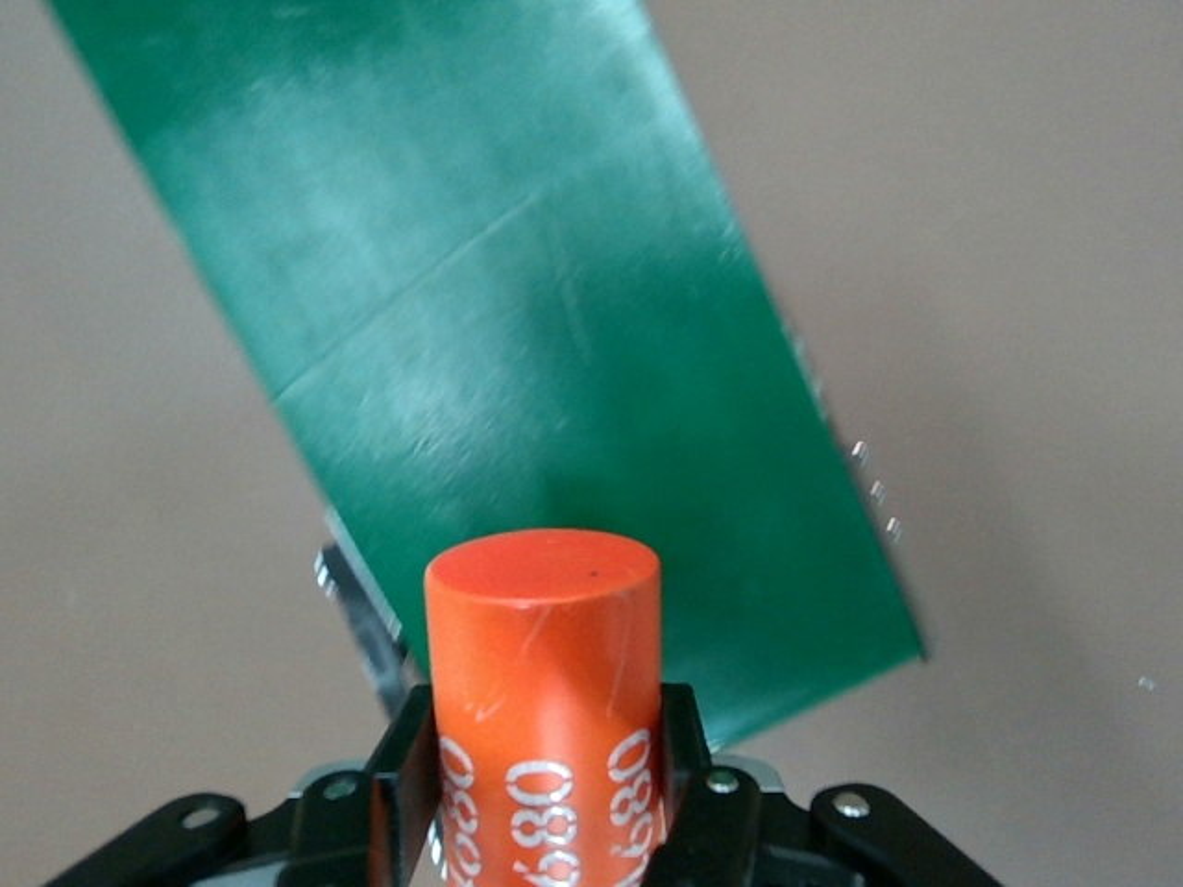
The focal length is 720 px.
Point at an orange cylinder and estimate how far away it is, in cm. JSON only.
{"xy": [544, 618], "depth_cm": 11.6}
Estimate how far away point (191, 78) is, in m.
0.20
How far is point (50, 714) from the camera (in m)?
0.30
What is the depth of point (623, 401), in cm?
21.6
